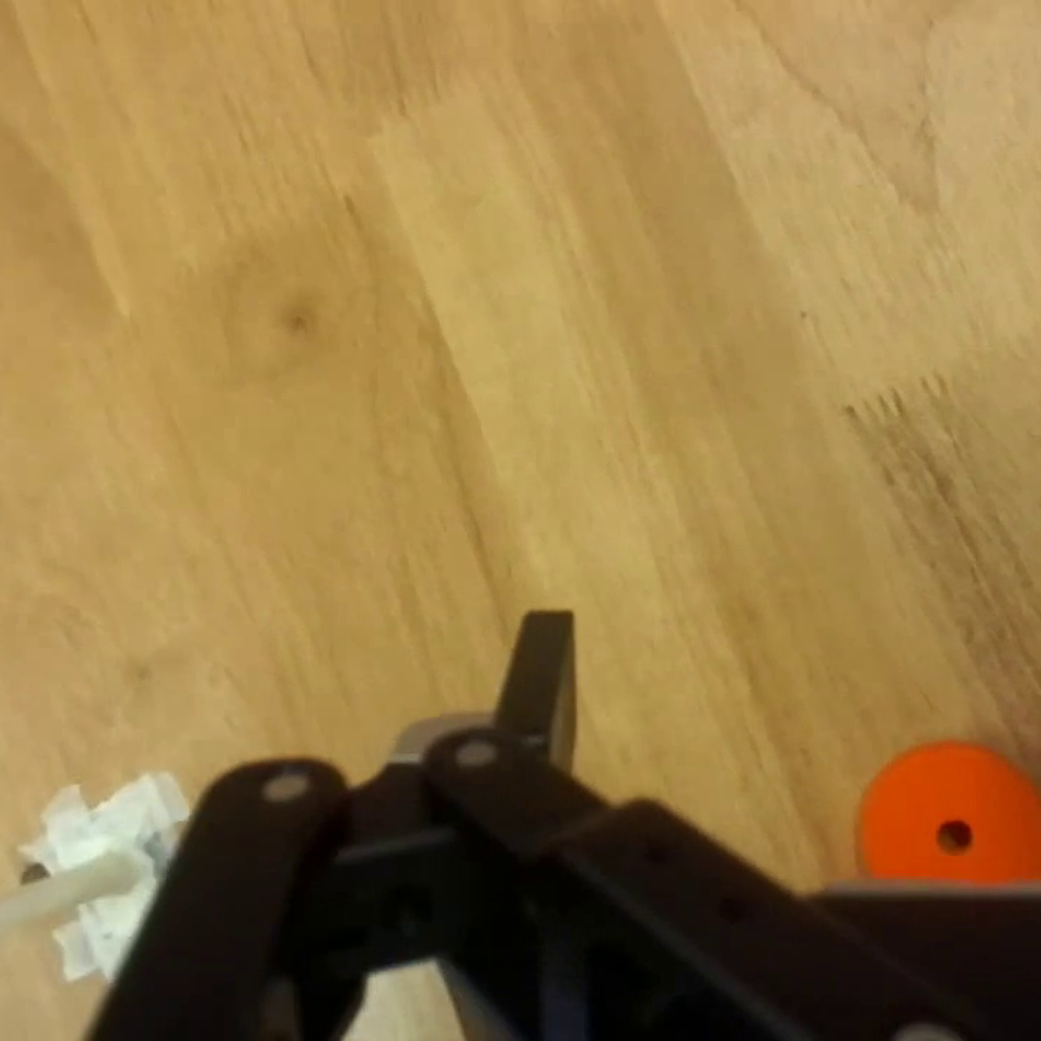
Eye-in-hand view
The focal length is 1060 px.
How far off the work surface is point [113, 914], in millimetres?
0 mm.
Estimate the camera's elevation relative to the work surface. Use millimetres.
233 mm.
